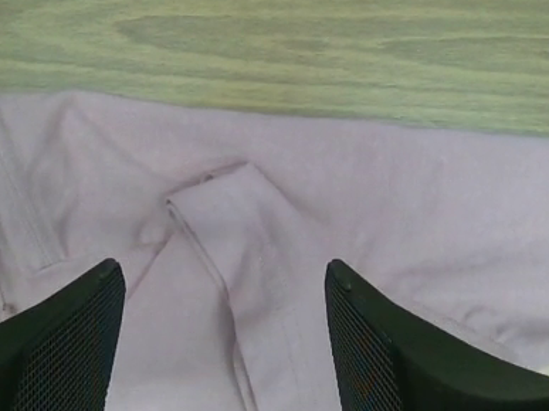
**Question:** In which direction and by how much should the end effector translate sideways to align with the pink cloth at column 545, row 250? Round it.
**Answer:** Approximately 15 centimeters right.

